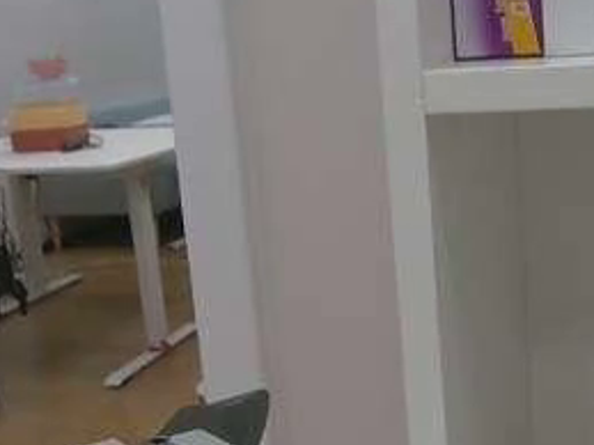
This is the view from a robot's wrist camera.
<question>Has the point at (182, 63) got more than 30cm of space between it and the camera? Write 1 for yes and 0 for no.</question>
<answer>1</answer>
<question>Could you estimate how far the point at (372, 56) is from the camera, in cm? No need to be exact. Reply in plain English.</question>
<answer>Along the camera's viewing axis, the point at (372, 56) is 63cm out.</answer>
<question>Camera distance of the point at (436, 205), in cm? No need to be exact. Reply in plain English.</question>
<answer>The point at (436, 205) lies at roughly 39cm from the camera.</answer>
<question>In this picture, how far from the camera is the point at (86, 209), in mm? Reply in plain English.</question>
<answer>The distance from the camera to the point at (86, 209) is 4750mm.</answer>
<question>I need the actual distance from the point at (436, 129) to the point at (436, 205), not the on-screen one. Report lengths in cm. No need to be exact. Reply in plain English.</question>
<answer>The straight-line distance between the point at (436, 129) and the point at (436, 205) is 3cm.</answer>
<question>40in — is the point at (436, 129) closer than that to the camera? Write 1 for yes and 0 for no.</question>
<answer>1</answer>
